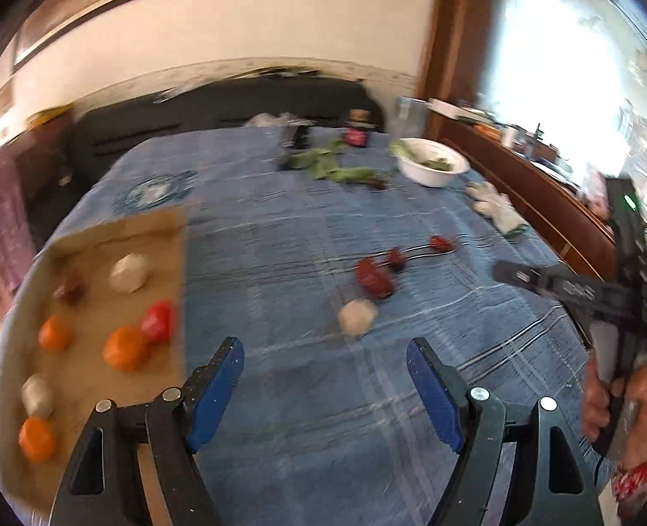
Of the two, the spot at x=488, y=152 and the pale round fruit at x=357, y=317, the farther is the spot at x=488, y=152.
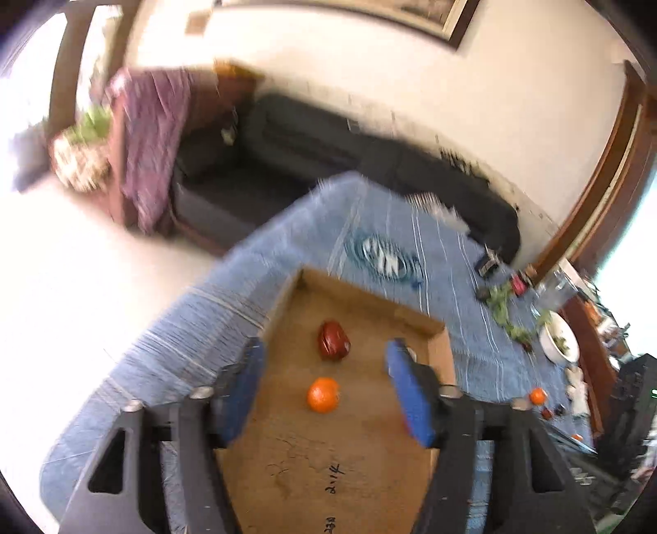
Of the two, the orange at x=323, y=394 and the dark red fruit at x=334, y=341, the farther is the dark red fruit.
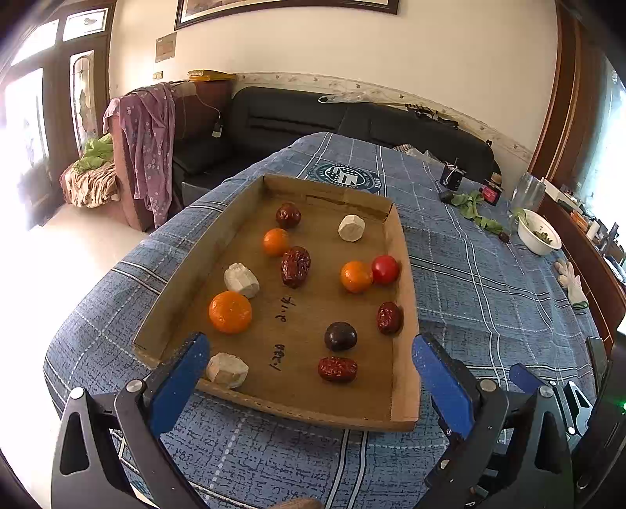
Of the two, the shallow cardboard tray at x=403, y=313 and the pale chunk at x=227, y=370, the farther is the shallow cardboard tray.
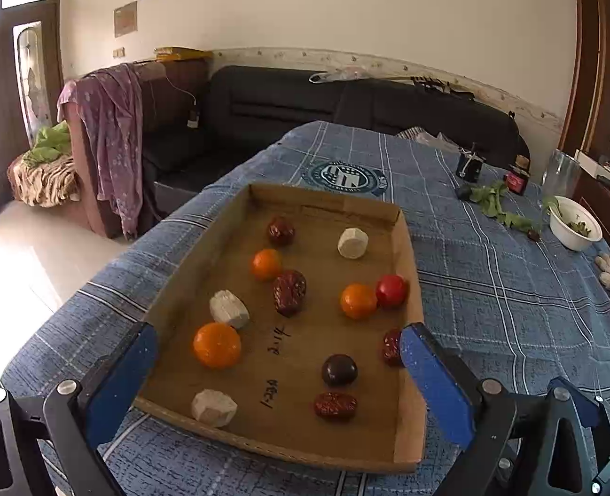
Of the two, the spot at x=222, y=303 and the dark sofa at x=329, y=112, the farther is the dark sofa at x=329, y=112.
